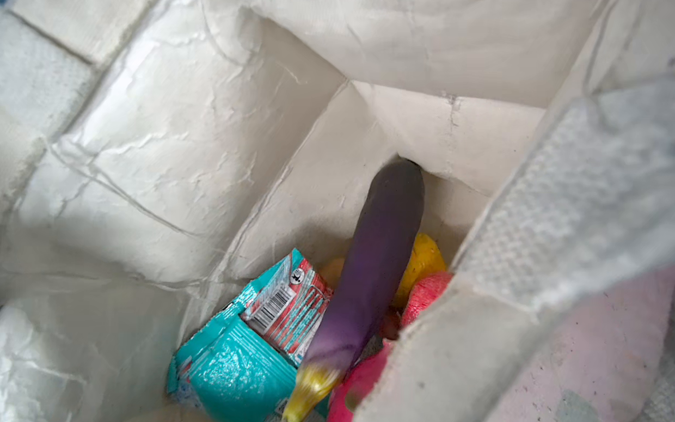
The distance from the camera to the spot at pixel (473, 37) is 96 mm.
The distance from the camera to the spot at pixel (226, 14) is 137 mm.
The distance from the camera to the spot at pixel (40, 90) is 134 mm.
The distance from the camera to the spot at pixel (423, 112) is 179 mm.
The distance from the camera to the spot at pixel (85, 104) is 140 mm.
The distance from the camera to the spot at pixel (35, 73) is 132 mm.
